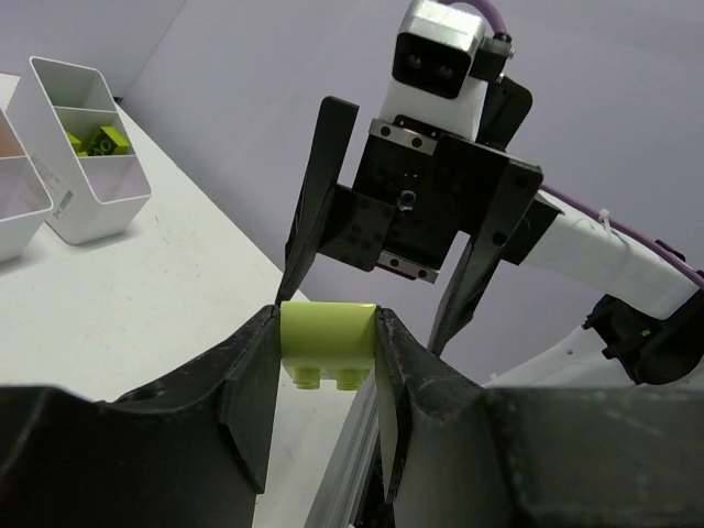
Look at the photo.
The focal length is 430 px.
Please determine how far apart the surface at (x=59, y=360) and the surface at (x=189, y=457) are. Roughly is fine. about 41 cm
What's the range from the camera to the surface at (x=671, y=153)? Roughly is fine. about 62 cm
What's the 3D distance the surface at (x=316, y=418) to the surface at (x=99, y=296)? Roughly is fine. about 31 cm
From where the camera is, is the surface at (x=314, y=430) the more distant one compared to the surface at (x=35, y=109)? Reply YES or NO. YES
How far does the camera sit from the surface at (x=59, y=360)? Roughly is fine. about 39 cm
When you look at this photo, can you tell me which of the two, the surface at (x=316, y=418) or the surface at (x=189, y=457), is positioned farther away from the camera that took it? the surface at (x=316, y=418)
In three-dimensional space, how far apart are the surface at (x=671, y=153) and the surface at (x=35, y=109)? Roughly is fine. about 82 cm
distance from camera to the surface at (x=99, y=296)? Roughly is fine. about 47 cm
